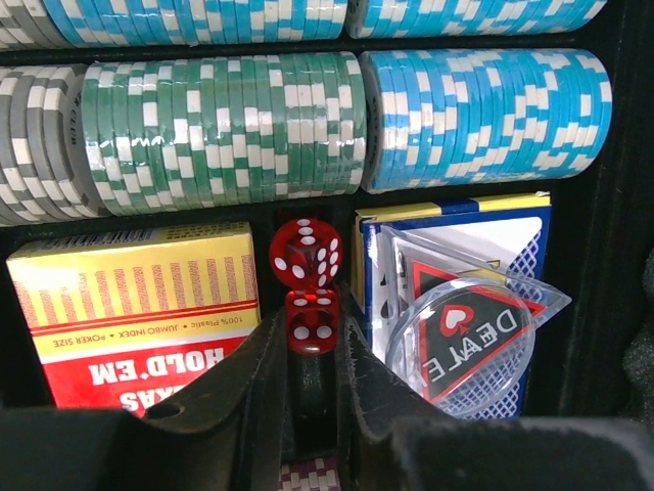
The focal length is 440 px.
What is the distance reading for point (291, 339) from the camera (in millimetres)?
142

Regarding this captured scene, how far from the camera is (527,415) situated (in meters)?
0.172

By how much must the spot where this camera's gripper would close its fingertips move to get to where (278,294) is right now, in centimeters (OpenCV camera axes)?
(-1.1, -0.9, 0.0)

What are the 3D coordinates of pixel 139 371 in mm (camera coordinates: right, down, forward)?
(-58, 39, 136)

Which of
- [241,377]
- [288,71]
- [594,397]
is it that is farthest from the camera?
[594,397]

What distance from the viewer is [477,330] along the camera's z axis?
0.454ft

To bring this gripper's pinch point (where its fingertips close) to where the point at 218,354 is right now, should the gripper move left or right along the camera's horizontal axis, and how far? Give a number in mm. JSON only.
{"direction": "left", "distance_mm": 29}

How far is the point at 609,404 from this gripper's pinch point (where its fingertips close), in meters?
0.120

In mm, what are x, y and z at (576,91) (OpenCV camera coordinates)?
(69, -42, 119)

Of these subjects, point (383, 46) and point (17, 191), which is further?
point (383, 46)

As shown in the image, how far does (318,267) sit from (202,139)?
53mm

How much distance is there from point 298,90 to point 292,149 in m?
0.014

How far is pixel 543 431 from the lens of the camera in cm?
3.2

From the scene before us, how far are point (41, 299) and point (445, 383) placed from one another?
0.408ft

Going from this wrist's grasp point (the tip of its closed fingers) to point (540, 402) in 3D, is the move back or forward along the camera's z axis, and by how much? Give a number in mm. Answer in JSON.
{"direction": "forward", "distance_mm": 20}

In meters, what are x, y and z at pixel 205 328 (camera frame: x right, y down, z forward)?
(-0.037, 0.026, 0.136)

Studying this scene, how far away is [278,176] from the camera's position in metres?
0.113

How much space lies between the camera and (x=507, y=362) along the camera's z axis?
14.5 centimetres

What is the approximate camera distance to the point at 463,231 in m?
0.140

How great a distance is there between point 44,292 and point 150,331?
0.030m

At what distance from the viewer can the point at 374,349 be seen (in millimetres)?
142

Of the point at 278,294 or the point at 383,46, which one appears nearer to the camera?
the point at 383,46

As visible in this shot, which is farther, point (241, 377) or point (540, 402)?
point (540, 402)

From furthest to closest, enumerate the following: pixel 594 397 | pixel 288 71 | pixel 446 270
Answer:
pixel 594 397
pixel 446 270
pixel 288 71

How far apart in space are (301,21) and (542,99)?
0.219 ft

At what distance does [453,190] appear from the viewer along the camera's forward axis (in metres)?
0.142

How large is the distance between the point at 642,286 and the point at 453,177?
0.083 meters
